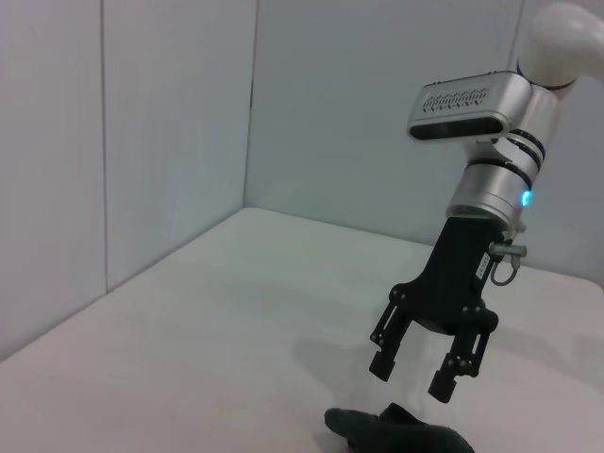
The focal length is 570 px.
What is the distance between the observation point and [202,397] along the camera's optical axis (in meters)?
0.539

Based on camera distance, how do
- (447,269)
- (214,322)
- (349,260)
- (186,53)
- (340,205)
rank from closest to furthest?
(447,269), (214,322), (186,53), (349,260), (340,205)

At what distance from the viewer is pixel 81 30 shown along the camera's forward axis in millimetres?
560

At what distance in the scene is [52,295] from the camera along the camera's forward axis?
609 millimetres

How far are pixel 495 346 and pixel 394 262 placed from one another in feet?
0.752

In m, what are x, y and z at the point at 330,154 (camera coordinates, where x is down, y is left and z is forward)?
(-0.125, -0.058, 0.960)

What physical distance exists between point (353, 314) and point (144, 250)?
0.932 feet

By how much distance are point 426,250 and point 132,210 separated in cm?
47.9

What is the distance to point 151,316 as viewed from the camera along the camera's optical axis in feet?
2.164

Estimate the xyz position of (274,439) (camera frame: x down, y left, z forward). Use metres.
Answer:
(0.182, 0.019, 0.498)

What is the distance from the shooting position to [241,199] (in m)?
1.025

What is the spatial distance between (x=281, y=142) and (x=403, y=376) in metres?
0.499

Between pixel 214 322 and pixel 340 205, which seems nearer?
pixel 214 322

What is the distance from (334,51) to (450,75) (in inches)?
7.15

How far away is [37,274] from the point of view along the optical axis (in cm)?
58.0

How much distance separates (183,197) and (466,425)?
18.98 inches

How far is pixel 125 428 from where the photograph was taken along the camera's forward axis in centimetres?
49.0

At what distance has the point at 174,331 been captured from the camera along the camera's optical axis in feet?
2.085

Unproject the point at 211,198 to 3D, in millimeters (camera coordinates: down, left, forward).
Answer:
(-48, 133, 910)

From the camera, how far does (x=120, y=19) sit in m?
0.609

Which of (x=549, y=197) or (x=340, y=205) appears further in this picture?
(x=340, y=205)

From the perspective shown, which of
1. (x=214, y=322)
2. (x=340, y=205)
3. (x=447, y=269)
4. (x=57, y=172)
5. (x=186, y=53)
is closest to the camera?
(x=447, y=269)

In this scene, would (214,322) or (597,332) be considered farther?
(597,332)
